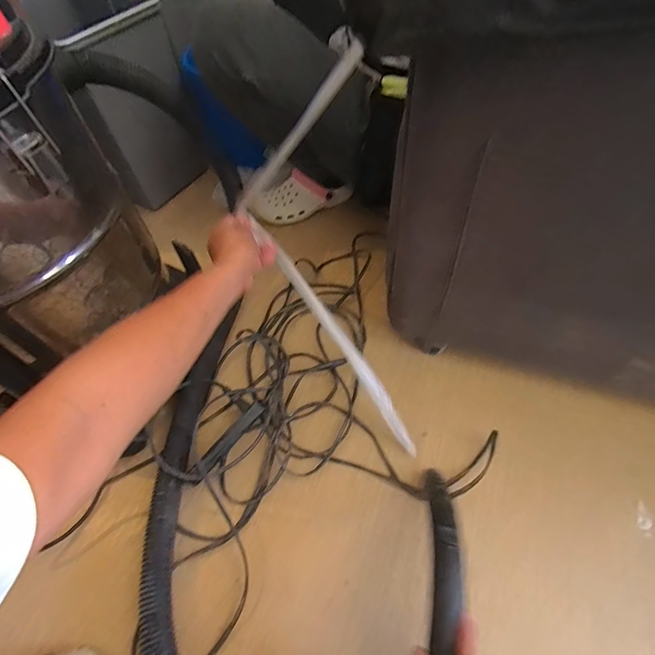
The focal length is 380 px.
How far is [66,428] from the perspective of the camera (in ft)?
0.793

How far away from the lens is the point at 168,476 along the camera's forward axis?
0.520 metres

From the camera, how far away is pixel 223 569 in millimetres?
482

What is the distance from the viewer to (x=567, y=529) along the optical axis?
48.9 cm

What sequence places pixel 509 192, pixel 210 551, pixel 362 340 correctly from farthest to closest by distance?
pixel 362 340 → pixel 210 551 → pixel 509 192

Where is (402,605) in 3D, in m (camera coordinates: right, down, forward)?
(0.090, 0.331, 0.451)

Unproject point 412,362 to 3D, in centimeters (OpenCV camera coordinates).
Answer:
(14.4, 5.9, 63.8)

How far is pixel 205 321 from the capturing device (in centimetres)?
36.4

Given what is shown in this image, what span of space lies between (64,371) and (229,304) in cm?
17.3

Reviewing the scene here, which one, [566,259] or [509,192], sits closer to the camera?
[509,192]

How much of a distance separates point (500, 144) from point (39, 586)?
719 mm

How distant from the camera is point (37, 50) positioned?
1.079 feet

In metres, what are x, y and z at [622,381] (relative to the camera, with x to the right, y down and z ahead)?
(0.387, 0.071, 0.497)

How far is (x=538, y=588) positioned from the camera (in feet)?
1.496

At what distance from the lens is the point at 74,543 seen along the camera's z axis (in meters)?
0.508

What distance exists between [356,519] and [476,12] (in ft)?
1.769

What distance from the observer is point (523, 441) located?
21.62 inches

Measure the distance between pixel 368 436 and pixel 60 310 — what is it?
427 mm

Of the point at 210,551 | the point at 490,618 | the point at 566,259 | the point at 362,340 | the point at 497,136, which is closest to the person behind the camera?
the point at 497,136

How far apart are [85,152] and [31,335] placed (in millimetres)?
197

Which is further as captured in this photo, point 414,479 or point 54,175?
point 414,479

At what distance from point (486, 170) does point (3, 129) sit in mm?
407

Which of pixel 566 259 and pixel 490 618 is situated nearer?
pixel 566 259
